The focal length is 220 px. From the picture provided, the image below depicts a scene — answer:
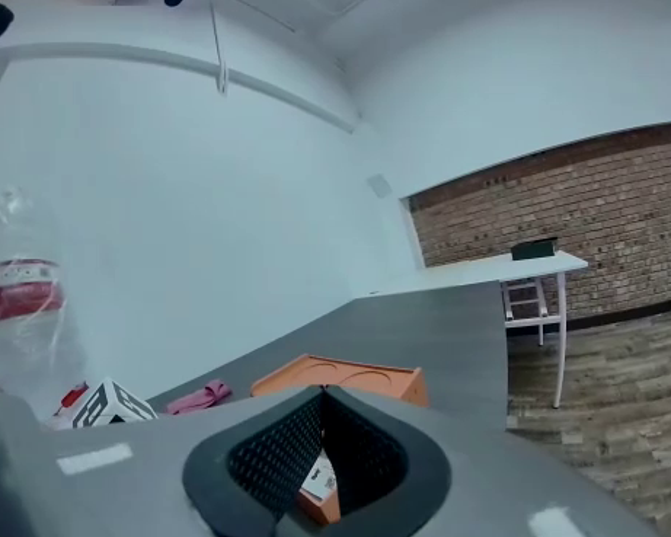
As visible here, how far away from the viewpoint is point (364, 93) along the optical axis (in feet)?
5.871

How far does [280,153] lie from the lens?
1.095m

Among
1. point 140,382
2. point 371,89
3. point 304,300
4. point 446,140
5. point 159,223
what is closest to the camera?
point 140,382

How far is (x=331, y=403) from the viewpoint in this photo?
92 mm

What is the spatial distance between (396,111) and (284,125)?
1096 mm

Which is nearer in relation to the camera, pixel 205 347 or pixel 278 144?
pixel 205 347

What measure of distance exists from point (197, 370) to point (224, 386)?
0.232 metres

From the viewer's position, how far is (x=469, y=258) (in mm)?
1683

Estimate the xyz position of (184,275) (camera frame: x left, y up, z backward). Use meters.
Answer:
(0.502, -0.018, -0.641)

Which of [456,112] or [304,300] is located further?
[456,112]

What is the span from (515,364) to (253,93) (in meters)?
2.352

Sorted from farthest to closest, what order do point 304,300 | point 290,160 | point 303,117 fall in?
point 303,117 > point 290,160 > point 304,300

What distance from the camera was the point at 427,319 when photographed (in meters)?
0.653

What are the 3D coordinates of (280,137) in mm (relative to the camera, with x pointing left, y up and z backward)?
(301, 735, -1117)

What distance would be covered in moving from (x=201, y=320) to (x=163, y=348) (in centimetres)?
15.2

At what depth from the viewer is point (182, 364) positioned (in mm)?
568

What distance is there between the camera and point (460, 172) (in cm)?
150.0

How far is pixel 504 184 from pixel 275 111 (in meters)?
1.678

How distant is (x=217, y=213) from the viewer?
0.775m

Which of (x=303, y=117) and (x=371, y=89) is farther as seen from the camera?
(x=371, y=89)

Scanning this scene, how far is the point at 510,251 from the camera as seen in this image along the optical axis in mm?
1471

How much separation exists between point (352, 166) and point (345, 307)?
1137 millimetres

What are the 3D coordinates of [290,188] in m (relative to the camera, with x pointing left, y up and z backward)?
(0.230, 0.416, -1.096)
